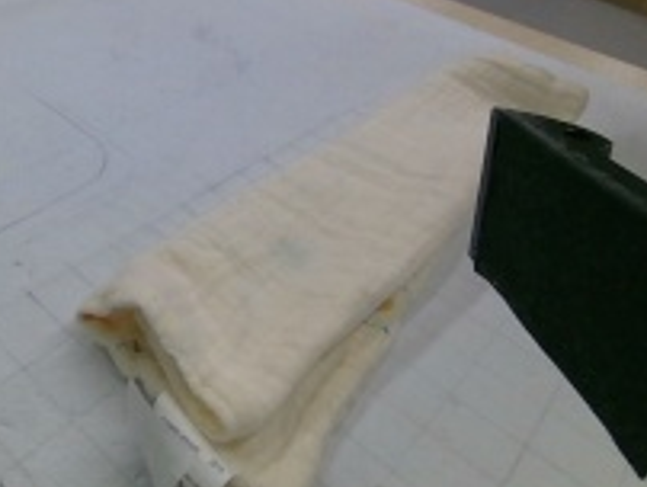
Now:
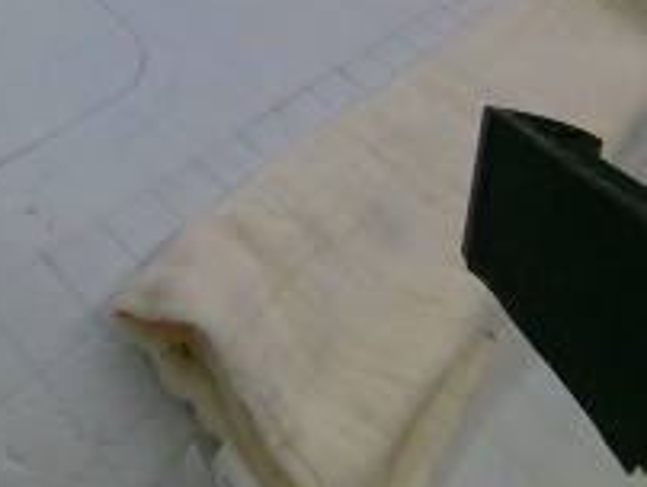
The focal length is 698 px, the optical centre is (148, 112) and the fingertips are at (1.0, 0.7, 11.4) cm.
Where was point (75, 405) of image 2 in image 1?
[51, 388]
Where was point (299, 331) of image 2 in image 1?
[222, 324]
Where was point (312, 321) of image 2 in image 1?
[232, 316]
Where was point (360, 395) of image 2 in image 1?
[267, 359]
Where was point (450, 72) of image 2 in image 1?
[347, 147]
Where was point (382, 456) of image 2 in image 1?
[283, 397]
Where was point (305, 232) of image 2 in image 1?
[227, 257]
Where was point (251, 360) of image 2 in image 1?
[176, 326]
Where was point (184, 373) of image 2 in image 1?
[134, 360]
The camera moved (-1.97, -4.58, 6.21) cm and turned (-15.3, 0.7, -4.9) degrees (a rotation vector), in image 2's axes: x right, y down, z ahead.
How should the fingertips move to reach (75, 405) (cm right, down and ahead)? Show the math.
Match in image 1: (51, 388)
Lens distortion: small
Corrected for the turn = (51, 388) rotated by (15.3, -0.7, 4.9) degrees = (35, 180)
Disparity in y = 180 - 405 = -225 px
Pixels from centre = 180 - 112 = 68 px
Depth = (focal length * move down - pixels from centre * move ahead) / disparity = (698 * (-4.58) - 68 * 6.21) / (-225) = (-3196.84 - 422.28) / (-225) = -3619.12 / (-225) = 16.1 cm
Right of the camera = (x - centre x) * depth / focal length = (75 - 148) * 16.1 / 698 = -1.7 cm
Down from the camera = (y - centre y) * depth / focal length = (405 - 112) * 16.1 / 698 = 6.8 cm
Offset = (right, down, depth) - fingertips = (-1.7, 6.8, 16.1) - (1.0, 0.7, 11.4) = (-2.7, 6.1, 4.7) cm
Between the fingers? no
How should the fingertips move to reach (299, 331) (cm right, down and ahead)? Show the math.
Match in image 1: (222, 324)
Lens distortion: small
Corrected for the turn = (222, 324) rotated by (15.3, -0.7, 4.9) degrees = (201, 136)
Disparity in y = 136 - 331 = -195 px
Pixels from centre = 136 - 112 = 24 px
Depth = (focal length * move down - pixels from centre * move ahead) / disparity = (698 * (-4.58) - 24 * 6.21) / (-195) = (-3196.84 - 149.04) / (-195) = -3345.88 / (-195) = 17.2 cm
Right of the camera = (x - centre x) * depth / focal length = (299 - 148) * 17.2 / 698 = 3.7 cm
Down from the camera = (y - centre y) * depth / focal length = (331 - 112) * 17.2 / 698 = 5.4 cm
Offset = (right, down, depth) - fingertips = (3.7, 5.4, 17.2) - (1.0, 0.7, 11.4) = (2.7, 4.7, 5.8) cm
Between the fingers? no
